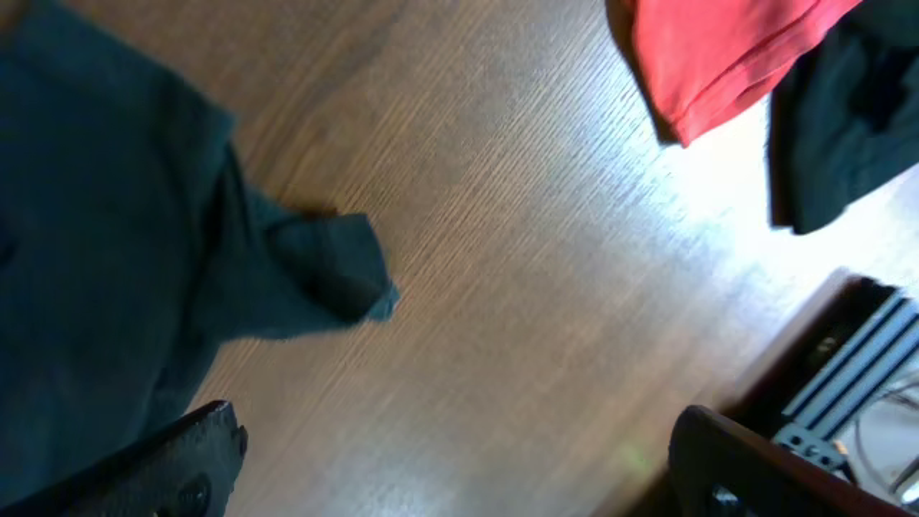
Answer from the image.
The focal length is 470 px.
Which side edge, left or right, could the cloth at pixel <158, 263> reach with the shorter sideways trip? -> Left
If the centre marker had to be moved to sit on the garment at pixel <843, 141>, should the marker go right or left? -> Right
